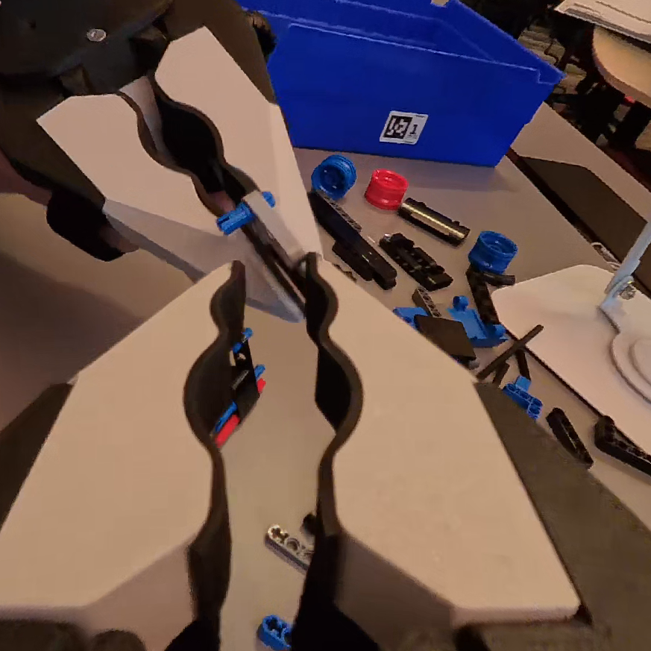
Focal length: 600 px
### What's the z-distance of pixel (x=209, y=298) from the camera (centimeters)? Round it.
11 cm

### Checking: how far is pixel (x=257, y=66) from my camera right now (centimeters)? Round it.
18 cm

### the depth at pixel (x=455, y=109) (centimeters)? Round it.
55 cm

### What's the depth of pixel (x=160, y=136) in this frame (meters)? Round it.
0.21 m

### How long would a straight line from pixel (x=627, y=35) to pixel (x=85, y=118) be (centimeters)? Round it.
33 cm

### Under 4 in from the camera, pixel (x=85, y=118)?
no

